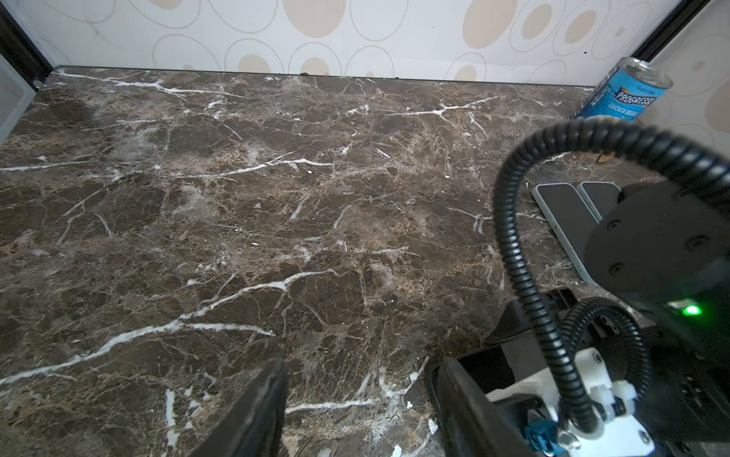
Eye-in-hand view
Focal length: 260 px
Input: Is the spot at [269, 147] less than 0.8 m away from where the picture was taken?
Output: yes
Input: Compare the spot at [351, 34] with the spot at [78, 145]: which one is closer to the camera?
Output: the spot at [78, 145]
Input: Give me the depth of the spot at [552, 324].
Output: 0.111 m
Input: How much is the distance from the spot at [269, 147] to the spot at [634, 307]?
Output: 0.383 m
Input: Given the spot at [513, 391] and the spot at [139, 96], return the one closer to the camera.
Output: the spot at [513, 391]
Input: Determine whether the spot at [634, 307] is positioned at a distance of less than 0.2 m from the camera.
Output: yes
